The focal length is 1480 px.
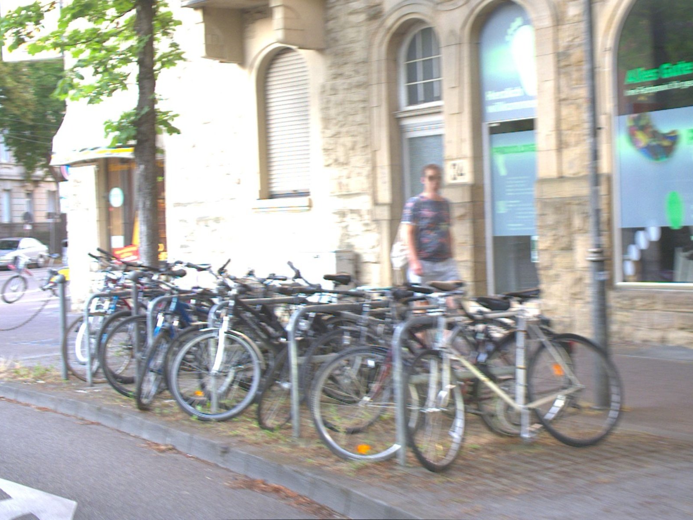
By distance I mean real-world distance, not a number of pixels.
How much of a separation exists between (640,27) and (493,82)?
2.45 m

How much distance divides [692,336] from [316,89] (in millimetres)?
7476

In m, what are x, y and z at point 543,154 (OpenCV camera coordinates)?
(2.16, -1.14, 16.29)

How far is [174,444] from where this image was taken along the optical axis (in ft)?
35.7

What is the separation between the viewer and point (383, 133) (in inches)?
725

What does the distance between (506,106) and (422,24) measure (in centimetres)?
183

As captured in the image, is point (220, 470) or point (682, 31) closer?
point (220, 470)

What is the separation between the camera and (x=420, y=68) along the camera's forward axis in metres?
18.3

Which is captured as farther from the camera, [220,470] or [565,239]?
[565,239]

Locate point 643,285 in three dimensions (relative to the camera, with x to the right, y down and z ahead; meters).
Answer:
(2.97, 0.25, 14.86)

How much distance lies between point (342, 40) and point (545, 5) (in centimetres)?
387

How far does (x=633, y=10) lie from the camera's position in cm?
1469

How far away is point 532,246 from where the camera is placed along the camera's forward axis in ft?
57.9

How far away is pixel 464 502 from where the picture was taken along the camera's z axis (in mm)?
7711

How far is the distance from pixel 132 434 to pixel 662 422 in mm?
4114

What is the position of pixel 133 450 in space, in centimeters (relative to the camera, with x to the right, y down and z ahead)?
(-153, 136, 1068)

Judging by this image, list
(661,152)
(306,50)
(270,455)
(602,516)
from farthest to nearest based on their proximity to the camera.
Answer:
1. (306,50)
2. (661,152)
3. (270,455)
4. (602,516)

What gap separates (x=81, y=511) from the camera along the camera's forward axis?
27.4 ft

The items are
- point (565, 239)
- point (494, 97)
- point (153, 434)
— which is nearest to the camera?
point (153, 434)

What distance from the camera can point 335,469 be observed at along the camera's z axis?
29.2 feet

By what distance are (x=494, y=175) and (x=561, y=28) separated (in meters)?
2.03

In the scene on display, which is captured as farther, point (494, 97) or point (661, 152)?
point (494, 97)

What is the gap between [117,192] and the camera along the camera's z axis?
919 inches
